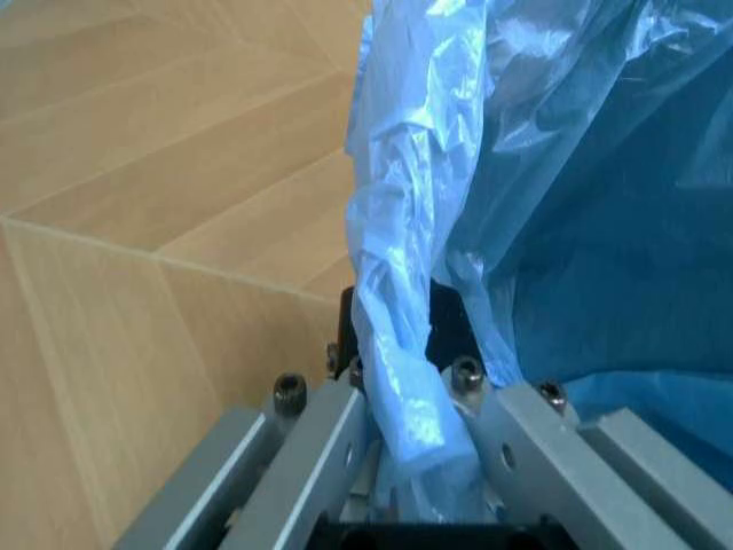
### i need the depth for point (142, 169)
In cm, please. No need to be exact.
Roughly 58 centimeters

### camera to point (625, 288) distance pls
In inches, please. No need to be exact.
Roughly 8 inches

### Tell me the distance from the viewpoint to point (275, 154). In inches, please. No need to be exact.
Roughly 25 inches

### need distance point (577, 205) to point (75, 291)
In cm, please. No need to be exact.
Roughly 57 centimeters

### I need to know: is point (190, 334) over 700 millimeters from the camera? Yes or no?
No

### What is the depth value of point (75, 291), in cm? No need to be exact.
Roughly 48 centimeters

